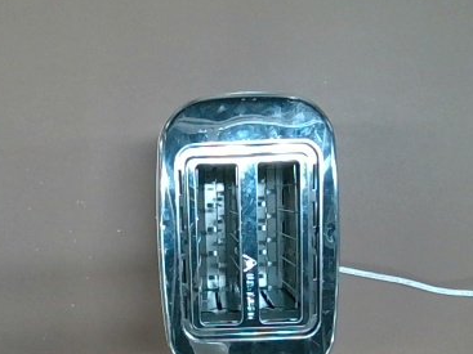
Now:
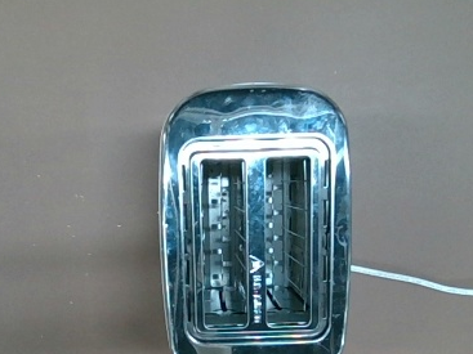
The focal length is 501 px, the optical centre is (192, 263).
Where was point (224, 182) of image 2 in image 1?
[219, 187]
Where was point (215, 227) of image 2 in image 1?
[211, 230]
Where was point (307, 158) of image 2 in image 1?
[296, 163]
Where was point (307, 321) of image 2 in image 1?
[298, 317]
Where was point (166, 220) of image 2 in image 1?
[164, 222]
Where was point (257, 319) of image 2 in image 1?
[250, 316]
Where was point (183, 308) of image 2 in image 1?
[180, 305]
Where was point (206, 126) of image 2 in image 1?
[202, 135]
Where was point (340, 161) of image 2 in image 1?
[328, 165]
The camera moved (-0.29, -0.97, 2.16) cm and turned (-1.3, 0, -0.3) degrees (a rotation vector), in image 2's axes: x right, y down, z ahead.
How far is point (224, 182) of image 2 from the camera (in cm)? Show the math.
Match in image 1: (219, 187)
Lens distortion: small
Corrected for the turn = (219, 187) rotated by (1.3, 0, 0.3) degrees = (220, 175)
Disparity in y = 175 − 182 = -7 px, too small to triangulate
Depth ≈ 45.8 cm
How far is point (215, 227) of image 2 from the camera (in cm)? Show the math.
Match in image 1: (211, 230)
Lens distortion: small
Corrected for the turn = (211, 230) rotated by (1.3, 0, 0.3) degrees = (211, 219)
Disparity in y = 219 − 227 = -8 px, too small to triangulate
Depth ≈ 46.4 cm
